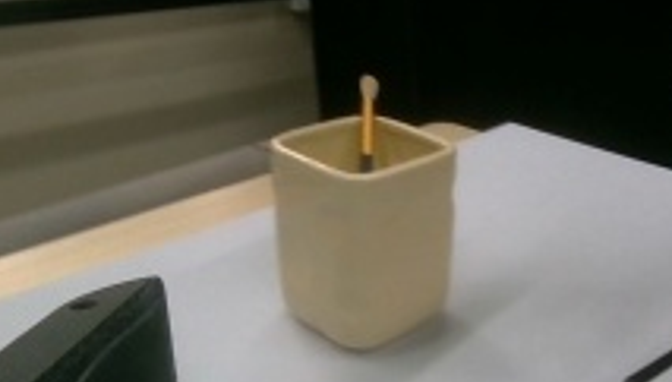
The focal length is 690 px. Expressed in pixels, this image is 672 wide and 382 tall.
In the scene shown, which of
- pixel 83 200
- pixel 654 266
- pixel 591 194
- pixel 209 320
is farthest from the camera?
pixel 83 200

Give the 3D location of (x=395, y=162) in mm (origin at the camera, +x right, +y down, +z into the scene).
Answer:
(37, -17, 414)

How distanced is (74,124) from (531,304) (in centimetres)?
137.6

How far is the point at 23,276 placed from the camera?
20.24 inches

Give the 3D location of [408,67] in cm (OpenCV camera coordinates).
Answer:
(16.7, -27.2, 154.8)

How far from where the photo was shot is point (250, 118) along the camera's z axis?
1927mm

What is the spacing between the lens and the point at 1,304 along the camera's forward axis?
44.1 cm

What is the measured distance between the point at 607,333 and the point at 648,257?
11.5 centimetres

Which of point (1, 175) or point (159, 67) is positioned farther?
point (159, 67)

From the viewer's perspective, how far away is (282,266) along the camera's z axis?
1.306ft

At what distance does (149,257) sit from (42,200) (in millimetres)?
1204

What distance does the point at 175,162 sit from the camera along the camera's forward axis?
179.9 cm

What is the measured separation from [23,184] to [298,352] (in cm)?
133.1

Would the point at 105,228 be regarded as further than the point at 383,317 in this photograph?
Yes

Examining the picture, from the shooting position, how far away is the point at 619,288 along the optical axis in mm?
438

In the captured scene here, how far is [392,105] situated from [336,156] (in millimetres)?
1237

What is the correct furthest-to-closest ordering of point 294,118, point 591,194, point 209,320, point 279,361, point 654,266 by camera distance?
point 294,118
point 591,194
point 654,266
point 209,320
point 279,361

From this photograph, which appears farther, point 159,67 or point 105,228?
point 159,67

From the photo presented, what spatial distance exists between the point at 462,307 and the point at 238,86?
152.5cm

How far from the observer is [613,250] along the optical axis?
48.5 cm

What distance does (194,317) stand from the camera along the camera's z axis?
42.2cm

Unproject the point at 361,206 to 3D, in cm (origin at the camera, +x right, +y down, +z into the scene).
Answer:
(1.3, 0.8, 33.9)

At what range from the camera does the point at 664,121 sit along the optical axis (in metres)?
1.022
